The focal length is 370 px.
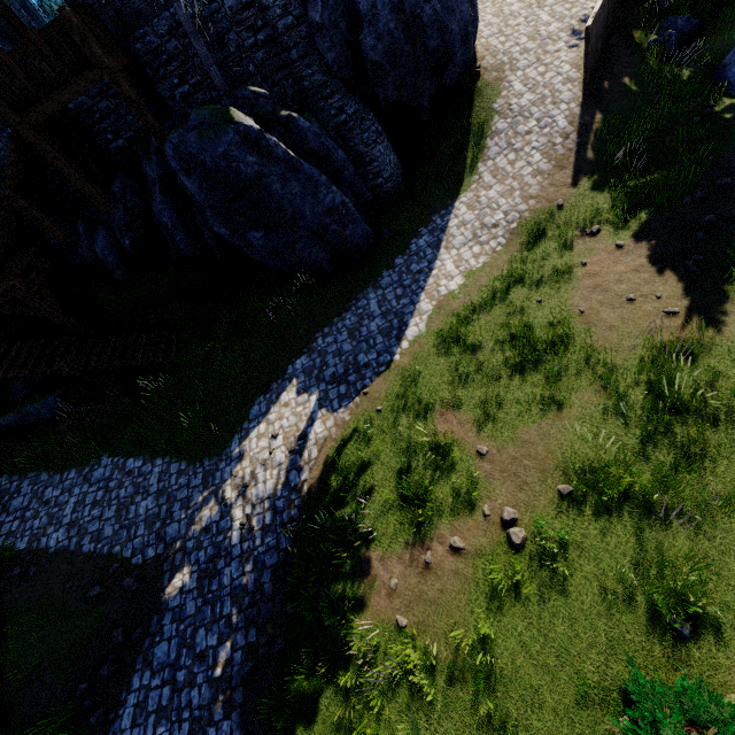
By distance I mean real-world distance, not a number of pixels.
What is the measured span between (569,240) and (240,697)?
13543mm

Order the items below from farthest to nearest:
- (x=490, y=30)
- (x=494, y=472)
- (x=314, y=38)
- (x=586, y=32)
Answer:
(x=490, y=30) > (x=314, y=38) > (x=586, y=32) > (x=494, y=472)

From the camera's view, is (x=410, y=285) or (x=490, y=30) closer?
(x=410, y=285)

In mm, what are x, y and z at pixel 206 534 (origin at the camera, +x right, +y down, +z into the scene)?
(-4274, 4426, 9734)

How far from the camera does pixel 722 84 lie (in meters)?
11.7

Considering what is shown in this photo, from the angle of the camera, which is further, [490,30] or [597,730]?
[490,30]

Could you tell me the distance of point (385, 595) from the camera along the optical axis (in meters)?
7.26

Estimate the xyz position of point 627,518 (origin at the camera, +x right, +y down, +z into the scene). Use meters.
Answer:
(4.57, 2.66, 6.46)

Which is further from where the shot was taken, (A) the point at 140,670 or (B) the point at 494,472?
(A) the point at 140,670

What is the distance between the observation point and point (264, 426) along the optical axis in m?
11.1

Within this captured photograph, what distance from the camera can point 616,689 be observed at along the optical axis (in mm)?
5152

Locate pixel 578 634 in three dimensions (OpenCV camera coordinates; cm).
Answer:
(336, 426, 587)

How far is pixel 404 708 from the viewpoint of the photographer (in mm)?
6184

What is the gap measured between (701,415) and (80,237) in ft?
64.7

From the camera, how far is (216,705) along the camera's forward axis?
7.32m

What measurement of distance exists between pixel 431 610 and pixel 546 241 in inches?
396

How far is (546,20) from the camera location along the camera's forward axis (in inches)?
579

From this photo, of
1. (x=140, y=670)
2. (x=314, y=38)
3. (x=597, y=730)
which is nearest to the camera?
(x=597, y=730)

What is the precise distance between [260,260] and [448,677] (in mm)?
14546

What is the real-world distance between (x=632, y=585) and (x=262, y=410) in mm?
9694

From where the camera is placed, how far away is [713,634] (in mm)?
5316

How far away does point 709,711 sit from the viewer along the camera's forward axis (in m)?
4.73

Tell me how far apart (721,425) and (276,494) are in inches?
376
